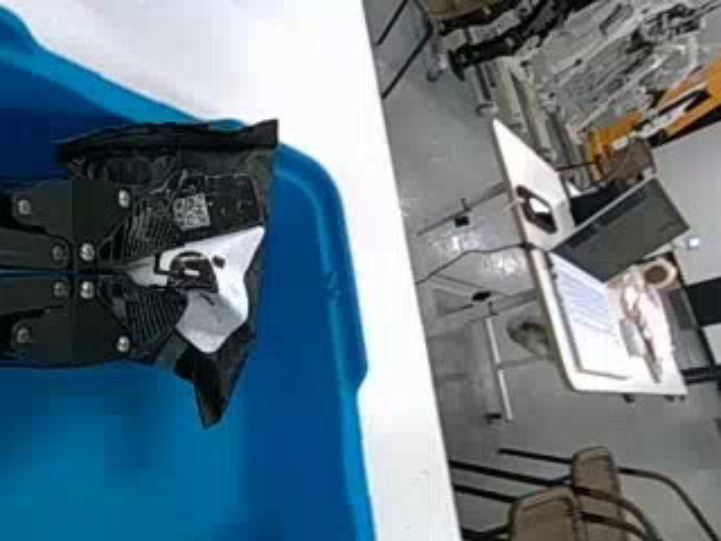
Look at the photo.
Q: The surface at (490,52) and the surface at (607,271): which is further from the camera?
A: The surface at (490,52).
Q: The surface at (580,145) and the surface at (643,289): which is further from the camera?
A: The surface at (580,145).
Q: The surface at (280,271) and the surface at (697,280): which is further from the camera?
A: The surface at (697,280).
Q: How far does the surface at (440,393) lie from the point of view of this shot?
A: 1.83 m.
